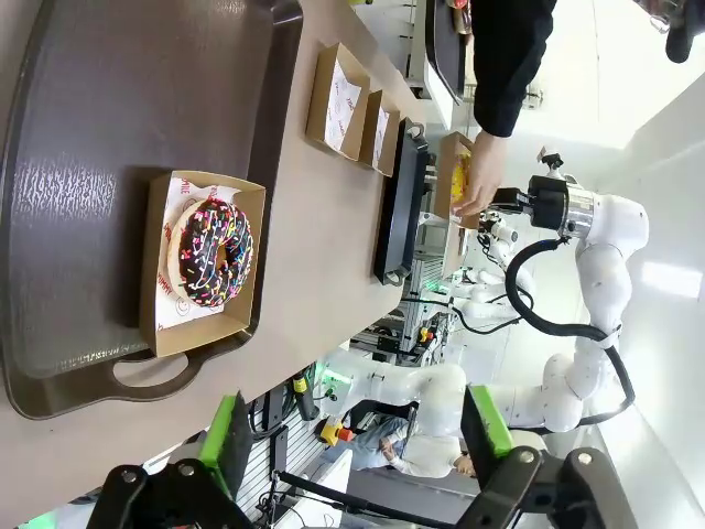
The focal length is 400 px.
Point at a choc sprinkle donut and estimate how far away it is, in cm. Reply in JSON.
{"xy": [212, 225], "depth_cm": 30.8}
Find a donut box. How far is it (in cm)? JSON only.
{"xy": [180, 320], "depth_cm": 33.9}
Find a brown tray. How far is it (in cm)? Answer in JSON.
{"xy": [138, 90], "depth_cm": 24.9}
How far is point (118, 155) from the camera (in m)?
0.25
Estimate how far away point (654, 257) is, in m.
2.50
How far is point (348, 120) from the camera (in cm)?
60.8
